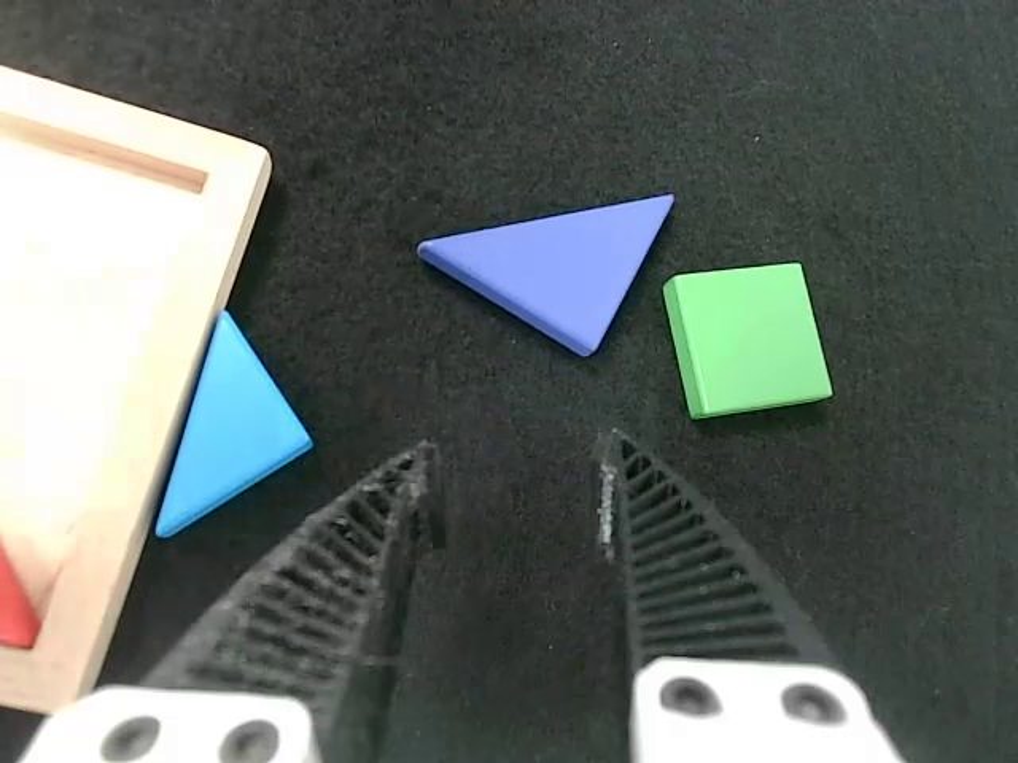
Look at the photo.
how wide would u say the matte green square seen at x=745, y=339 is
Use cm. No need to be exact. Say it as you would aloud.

Four centimetres.

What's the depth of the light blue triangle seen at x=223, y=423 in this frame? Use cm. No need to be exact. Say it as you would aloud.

Fifteen centimetres.

